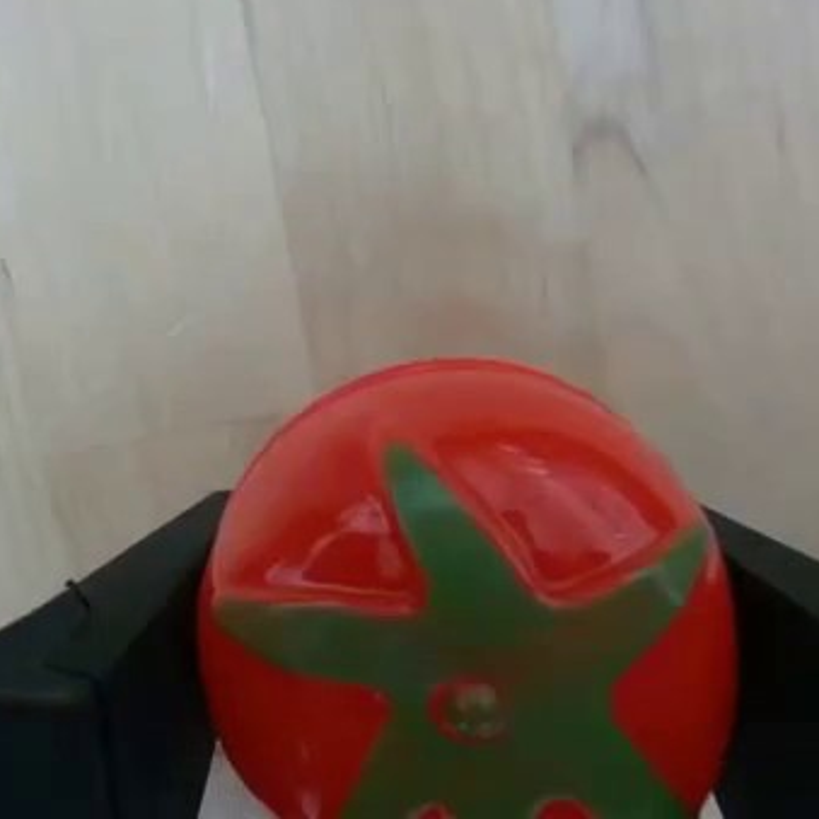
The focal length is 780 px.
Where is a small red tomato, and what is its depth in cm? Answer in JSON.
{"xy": [469, 590], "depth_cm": 6.7}
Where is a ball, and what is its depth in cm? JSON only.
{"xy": [310, 672], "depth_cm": 6.8}
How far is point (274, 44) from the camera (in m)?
0.121
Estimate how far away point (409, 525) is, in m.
0.068
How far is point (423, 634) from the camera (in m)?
0.067
